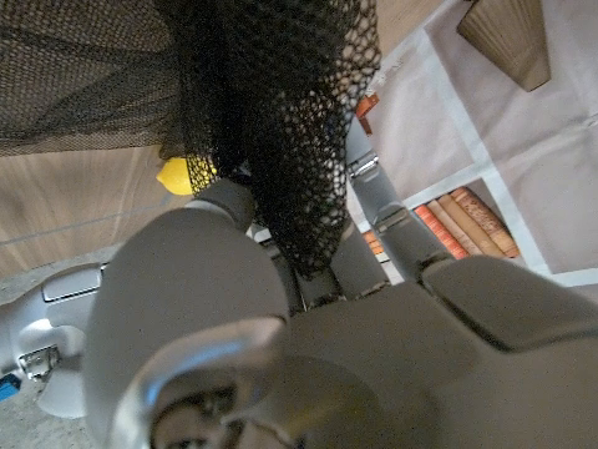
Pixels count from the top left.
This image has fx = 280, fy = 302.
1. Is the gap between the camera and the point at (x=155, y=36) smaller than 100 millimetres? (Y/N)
N
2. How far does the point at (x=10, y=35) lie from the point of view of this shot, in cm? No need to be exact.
It's roughly 16 centimetres from the lens.
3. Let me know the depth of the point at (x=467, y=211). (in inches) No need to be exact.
Approximately 17 inches.
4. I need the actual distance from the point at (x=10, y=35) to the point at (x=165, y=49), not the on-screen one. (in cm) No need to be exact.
10 centimetres or so.
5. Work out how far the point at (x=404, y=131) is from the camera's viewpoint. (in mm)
465 millimetres or so.
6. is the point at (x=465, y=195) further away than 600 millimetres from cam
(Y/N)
N
